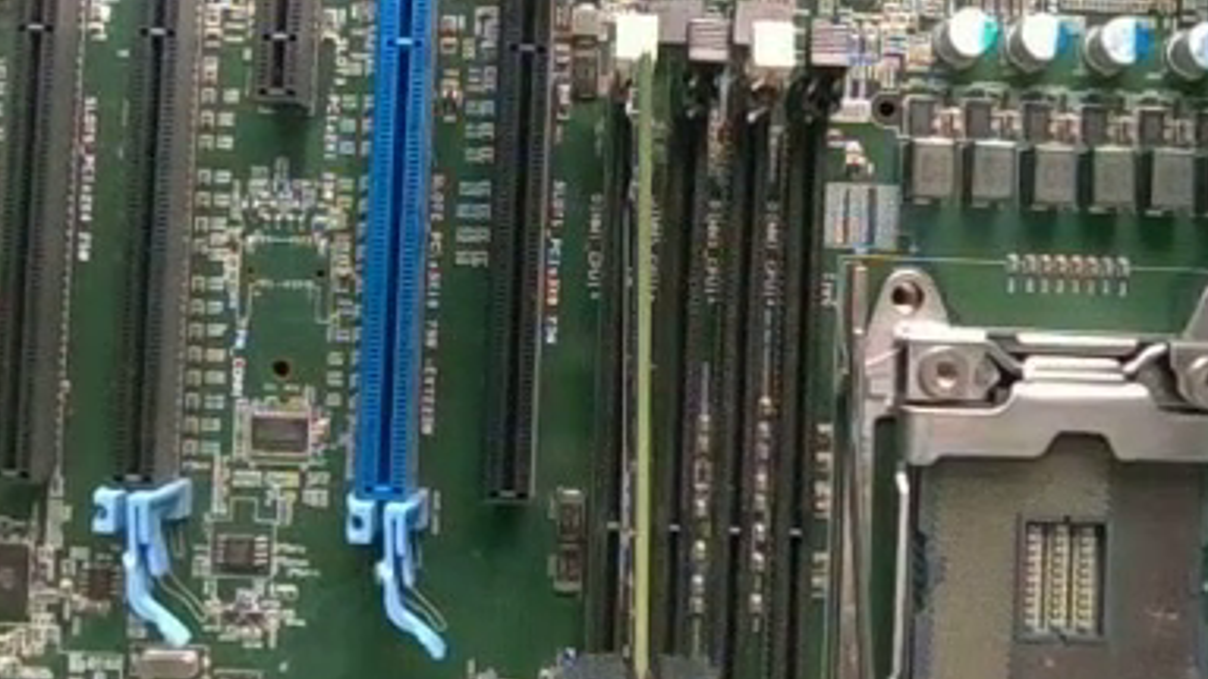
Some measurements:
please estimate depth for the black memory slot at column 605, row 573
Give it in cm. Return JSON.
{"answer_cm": 21.2}
